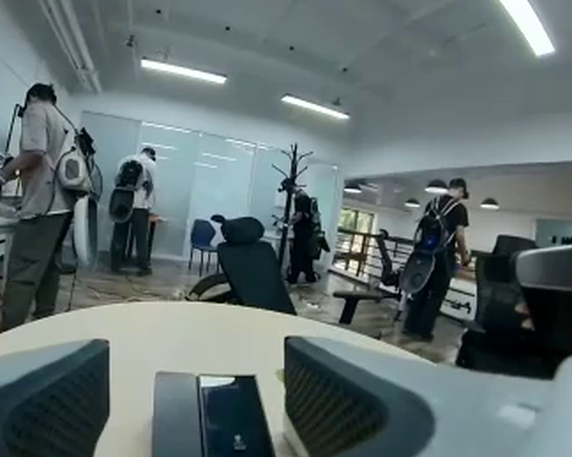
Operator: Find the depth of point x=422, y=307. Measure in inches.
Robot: ~116.7 inches
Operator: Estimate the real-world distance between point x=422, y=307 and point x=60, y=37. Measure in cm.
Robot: ~501.7 centimeters
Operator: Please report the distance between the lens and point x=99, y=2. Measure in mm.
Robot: ~2273 millimeters
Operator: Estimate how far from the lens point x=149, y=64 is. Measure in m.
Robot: ~2.828 meters
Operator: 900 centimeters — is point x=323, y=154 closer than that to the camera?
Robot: yes
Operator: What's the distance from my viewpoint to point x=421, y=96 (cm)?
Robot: ~452.6 centimeters
